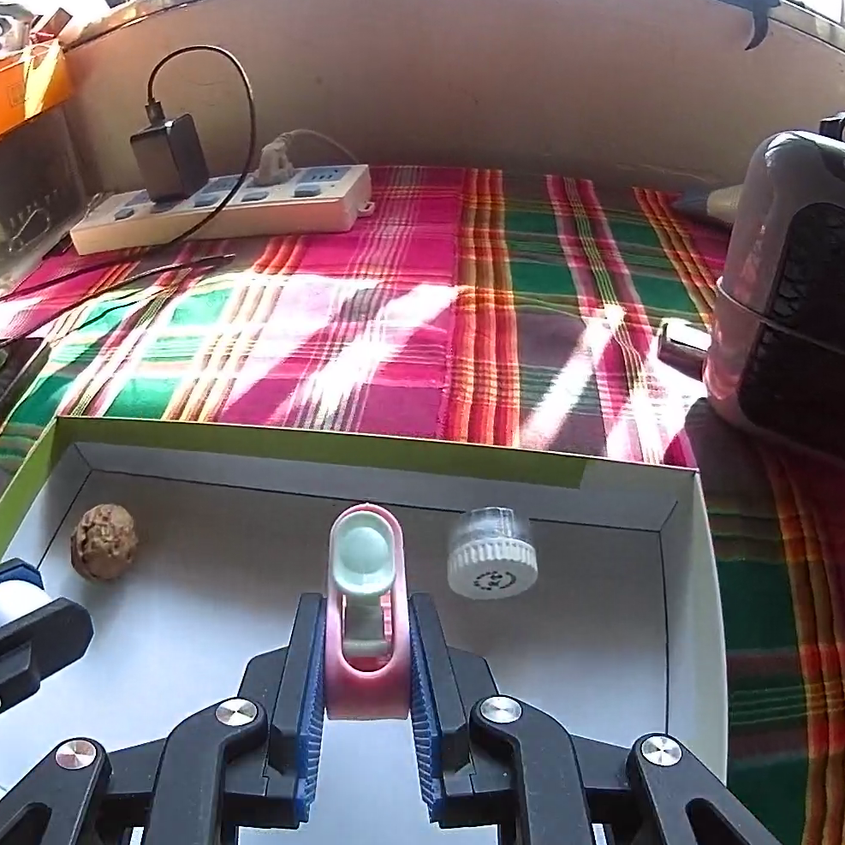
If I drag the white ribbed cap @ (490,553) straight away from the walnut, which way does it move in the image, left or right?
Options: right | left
right
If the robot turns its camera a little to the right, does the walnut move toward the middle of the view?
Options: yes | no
no
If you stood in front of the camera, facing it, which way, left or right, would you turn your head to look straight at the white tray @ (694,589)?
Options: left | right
left
